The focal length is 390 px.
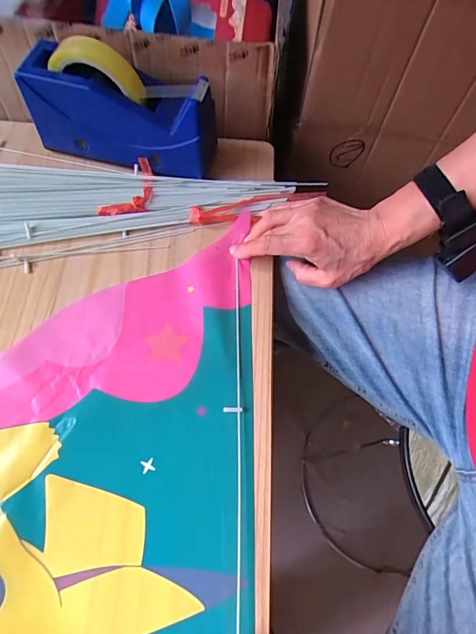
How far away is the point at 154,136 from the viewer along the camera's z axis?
428 mm

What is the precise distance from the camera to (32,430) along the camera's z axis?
1.135 feet

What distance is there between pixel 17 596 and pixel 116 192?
39.3 centimetres

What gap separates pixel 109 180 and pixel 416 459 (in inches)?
19.00

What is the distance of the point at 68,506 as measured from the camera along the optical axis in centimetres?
32.3

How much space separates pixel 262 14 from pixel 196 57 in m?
0.149

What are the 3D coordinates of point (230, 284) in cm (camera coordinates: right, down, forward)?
(-0.8, -3.5, 41.7)

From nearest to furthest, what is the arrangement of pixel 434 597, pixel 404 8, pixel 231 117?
pixel 434 597
pixel 404 8
pixel 231 117

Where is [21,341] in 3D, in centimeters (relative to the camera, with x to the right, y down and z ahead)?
(-21.0, 2.3, 37.8)

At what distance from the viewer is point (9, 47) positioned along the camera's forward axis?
0.455m

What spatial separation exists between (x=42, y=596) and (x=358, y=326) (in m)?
0.361

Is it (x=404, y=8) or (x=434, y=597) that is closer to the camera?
(x=434, y=597)

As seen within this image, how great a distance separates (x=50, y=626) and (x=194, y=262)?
1.081ft

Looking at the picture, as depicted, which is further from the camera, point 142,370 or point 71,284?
point 71,284

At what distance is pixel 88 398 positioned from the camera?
1.179 ft

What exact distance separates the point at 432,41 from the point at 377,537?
820 millimetres

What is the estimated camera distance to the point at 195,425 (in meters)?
0.355

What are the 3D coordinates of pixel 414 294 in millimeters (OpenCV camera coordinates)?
(181, -23, 400)

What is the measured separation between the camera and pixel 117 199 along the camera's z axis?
45.2 cm

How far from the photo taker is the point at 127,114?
412 millimetres

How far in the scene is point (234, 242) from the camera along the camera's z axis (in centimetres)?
44.5

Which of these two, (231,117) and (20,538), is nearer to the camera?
(20,538)

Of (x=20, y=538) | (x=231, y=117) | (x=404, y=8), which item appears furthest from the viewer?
(x=231, y=117)
